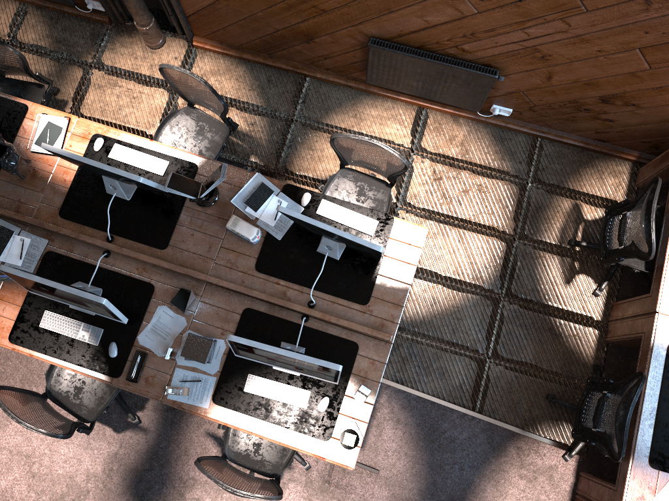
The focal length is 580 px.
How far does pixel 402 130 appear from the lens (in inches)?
201

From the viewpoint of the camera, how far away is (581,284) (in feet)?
15.7

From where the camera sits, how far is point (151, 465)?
14.9ft

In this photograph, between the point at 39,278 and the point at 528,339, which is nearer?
the point at 39,278

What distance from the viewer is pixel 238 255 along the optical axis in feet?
13.5

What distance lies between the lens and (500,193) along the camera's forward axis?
4.97 metres

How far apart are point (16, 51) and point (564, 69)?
3.94m

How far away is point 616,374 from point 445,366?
1359mm

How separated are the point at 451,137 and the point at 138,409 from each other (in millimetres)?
3472

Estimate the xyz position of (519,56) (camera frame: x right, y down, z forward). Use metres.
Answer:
(1.32, -1.39, 4.14)

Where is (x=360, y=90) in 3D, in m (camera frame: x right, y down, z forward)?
(0.23, -1.43, 5.17)

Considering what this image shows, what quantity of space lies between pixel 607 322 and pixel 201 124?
366 centimetres

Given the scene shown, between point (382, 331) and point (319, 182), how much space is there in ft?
5.23

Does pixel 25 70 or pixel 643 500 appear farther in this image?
pixel 25 70

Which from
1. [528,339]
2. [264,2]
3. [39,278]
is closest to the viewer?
[39,278]

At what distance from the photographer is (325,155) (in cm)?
506

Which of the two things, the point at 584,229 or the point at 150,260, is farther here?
the point at 584,229

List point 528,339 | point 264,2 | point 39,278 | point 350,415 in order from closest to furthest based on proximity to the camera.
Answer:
point 39,278 → point 350,415 → point 264,2 → point 528,339

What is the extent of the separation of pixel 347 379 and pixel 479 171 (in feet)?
7.33

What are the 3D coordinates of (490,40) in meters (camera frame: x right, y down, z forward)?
(1.09, -1.48, 4.06)

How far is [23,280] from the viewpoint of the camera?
3.63 m

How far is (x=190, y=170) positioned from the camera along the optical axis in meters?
4.25

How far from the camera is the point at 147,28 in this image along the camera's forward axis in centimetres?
498
